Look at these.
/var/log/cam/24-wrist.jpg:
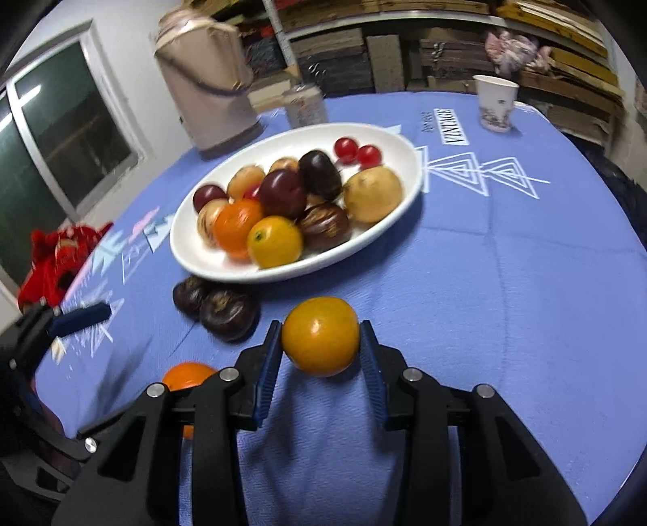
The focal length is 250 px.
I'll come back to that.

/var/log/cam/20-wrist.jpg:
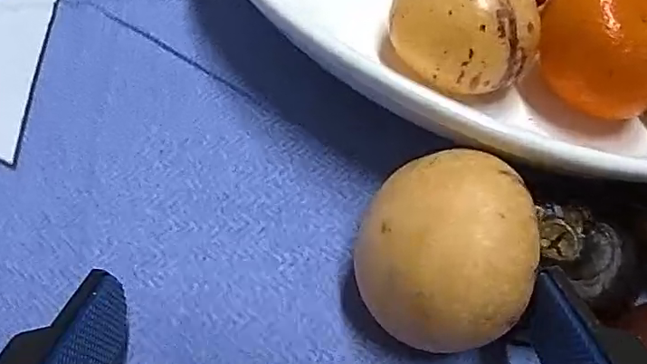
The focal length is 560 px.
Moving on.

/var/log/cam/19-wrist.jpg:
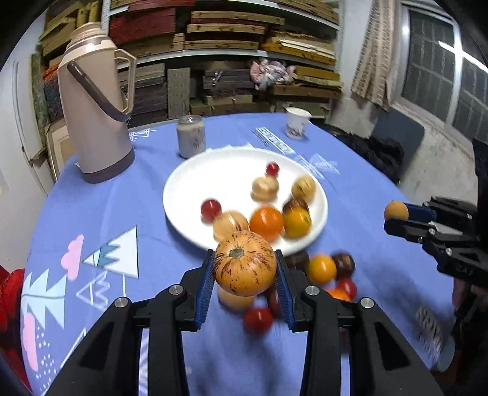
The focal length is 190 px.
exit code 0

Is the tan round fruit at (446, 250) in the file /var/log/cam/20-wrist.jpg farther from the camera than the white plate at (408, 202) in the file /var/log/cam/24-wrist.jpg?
no
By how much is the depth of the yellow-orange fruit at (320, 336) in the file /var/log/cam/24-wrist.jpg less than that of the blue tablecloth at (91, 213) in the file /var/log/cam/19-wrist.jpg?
16.8 cm
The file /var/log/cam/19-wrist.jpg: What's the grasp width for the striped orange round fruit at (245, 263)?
3.7 cm
